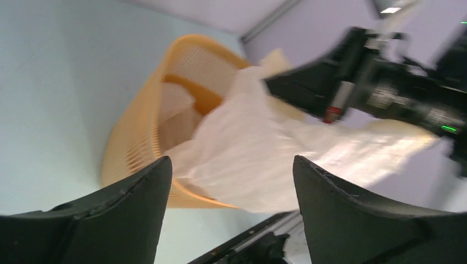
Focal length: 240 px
Query: In this picture, the bin at (x=135, y=138) is left of the gripper or right?
Result: left
